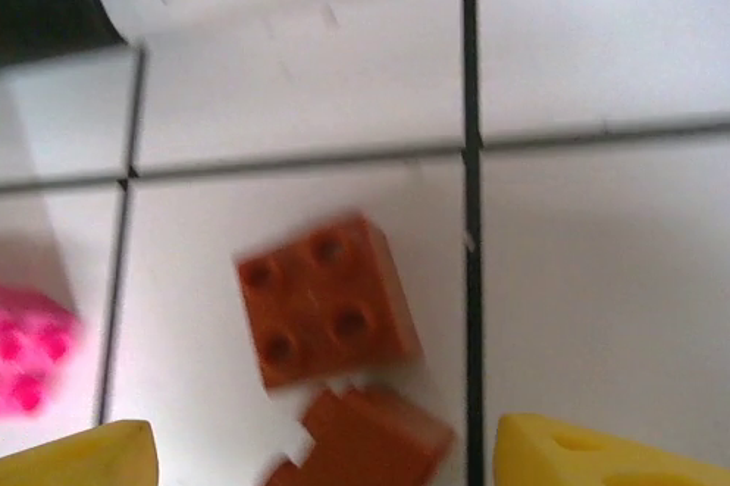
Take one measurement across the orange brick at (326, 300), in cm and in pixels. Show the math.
Actual size ≈ 2.9 cm
Edge pixels: (310, 231), (343, 370)
Size in pixels = sqrt((343 - 310)^2 + (370 - 231)^2) = 143 px
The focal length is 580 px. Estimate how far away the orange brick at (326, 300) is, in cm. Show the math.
Distance = focal length * actual size / size in pixels = 580 * 2.9 / 143 = 11.8 cm
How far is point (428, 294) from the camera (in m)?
0.13
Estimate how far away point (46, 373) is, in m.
0.16
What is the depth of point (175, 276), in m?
0.16
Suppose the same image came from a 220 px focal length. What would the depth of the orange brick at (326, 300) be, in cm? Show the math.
Distance = focal length * actual size / size in pixels = 220 * 2.9 / 143 = 4.5 cm
